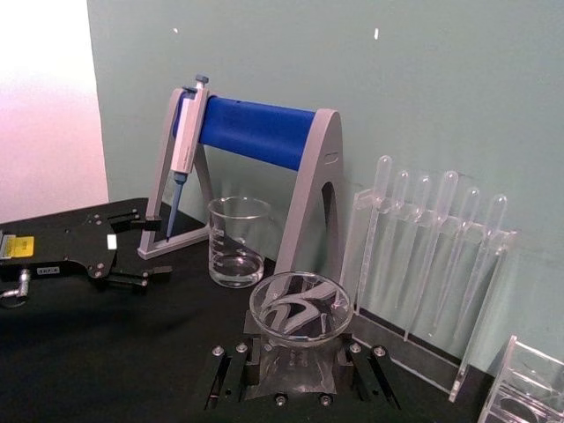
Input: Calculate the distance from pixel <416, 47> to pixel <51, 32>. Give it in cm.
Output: 86.1 centimeters.
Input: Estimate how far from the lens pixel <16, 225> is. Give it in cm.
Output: 63.5 centimeters.
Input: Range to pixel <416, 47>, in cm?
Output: 37.6 centimeters.
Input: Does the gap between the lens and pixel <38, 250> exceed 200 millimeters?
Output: Yep.
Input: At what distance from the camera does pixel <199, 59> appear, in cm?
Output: 62.4 centimeters.
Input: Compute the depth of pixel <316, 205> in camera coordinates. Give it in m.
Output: 0.508 meters.
